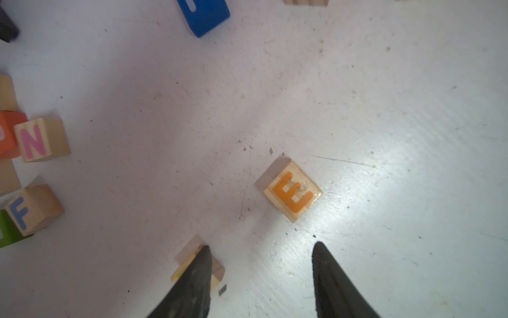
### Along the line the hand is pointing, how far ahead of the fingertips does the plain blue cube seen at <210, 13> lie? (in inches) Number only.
3.4

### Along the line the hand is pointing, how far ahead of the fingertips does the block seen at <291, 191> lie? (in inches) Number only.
1.4

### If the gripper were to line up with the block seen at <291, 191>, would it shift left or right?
right

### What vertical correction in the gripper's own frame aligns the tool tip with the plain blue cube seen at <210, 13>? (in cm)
11.4 up

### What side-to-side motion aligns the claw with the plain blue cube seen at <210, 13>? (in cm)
3.0 to the left

